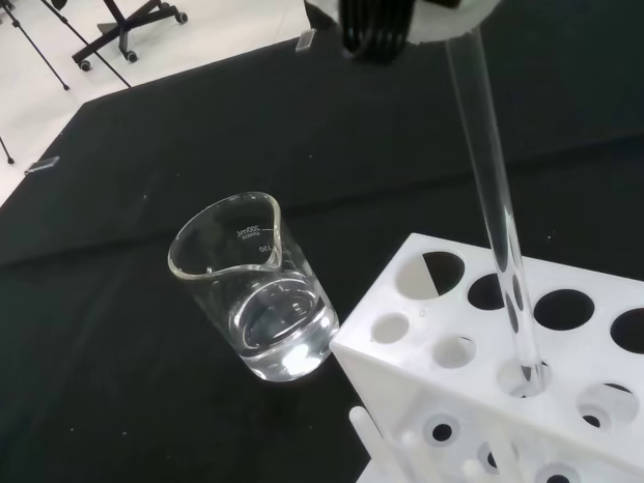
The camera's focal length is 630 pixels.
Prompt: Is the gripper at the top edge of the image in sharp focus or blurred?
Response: Somewhat blurred

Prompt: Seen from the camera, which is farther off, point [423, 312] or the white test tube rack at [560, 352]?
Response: point [423, 312]

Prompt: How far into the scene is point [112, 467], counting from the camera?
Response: about 0.387 m

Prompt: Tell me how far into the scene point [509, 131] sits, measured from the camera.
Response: about 0.480 m

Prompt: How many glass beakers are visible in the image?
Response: There is one glass beaker visible.

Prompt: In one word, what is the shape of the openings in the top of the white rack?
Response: Round

